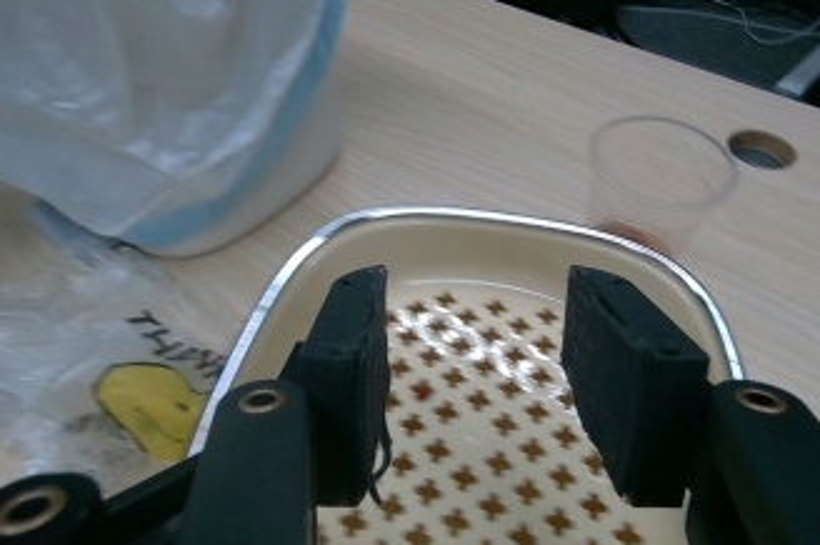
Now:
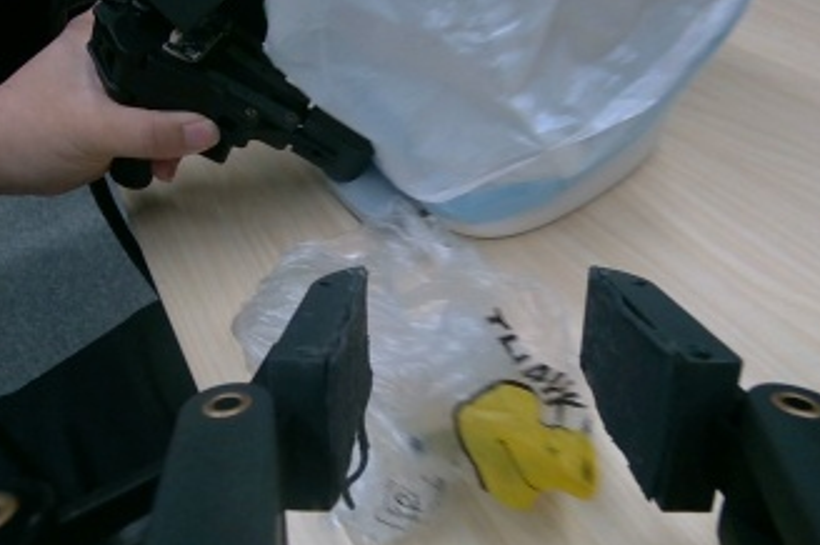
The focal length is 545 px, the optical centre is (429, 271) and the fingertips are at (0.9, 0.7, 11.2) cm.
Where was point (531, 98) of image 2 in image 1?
[147, 143]
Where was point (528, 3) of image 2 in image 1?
[105, 75]
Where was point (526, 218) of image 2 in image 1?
[209, 235]
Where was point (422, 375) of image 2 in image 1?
[56, 372]
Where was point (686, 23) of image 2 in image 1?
[267, 70]
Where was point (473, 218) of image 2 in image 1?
[161, 242]
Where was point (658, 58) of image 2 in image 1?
[255, 98]
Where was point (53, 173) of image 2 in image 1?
out of view
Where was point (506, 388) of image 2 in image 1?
[129, 368]
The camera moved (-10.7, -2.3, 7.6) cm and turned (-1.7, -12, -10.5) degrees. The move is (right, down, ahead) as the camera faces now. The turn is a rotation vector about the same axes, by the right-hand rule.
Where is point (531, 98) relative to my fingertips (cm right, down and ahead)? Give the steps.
Same point in image 1: (147, 143)
Lens distortion: small
Corrected for the turn = (147, 143) rotated by (1.7, 12, 10.5) degrees = (304, 100)
Parallax in x = 304 - 531 = -227 px
Pixels from centre = 304 - 429 = -125 px
Depth = (focal length * move right - pixels from centre * move ahead) / parallax = (545 * (-10.7) - (-125) * 7.6) / (-227) = (-5831.5 - (-950)) / (-227) = -4881.5 / (-227) = 21.5 cm
Right of the camera = (x - centre x) * depth / focal length = (531 - 429) * 21.5 / 545 = 4.0 cm
Down from the camera = (y - centre y) * depth / focal length = (98 - 271) * 21.5 / 545 = -6.8 cm
From the fingertips = (right, down, depth) - fingertips = (4.0, -6.8, 21.5) - (0.9, 0.7, 11.2) = (3.1, -7.5, 10.3) cm
Between the fingers? no
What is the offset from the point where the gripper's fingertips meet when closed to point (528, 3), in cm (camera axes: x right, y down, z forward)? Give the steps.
Same point in image 1: (105, 75)
Lens distortion: small
Corrected for the turn = (105, 75) rotated by (1.7, 12, 10.5) degrees = (279, 33)
Parallax in x = 279 - 528 = -249 px
Pixels from centre = 279 - 429 = -150 px
Depth = (focal length * move right - pixels from centre * move ahead) / parallax = (545 * (-10.7) - (-150) * 7.6) / (-249) = (-5831.5 - (-1140)) / (-249) = -4691.5 / (-249) = 18.8 cm
Right of the camera = (x - centre x) * depth / focal length = (528 - 429) * 18.8 / 545 = 3.4 cm
Down from the camera = (y - centre y) * depth / focal length = (3 - 271) * 18.8 / 545 = -9.2 cm
From the fingertips = (right, down, depth) - fingertips = (3.4, -9.2, 18.8) - (0.9, 0.7, 11.2) = (2.5, -9.9, 7.6) cm
Between the fingers? no
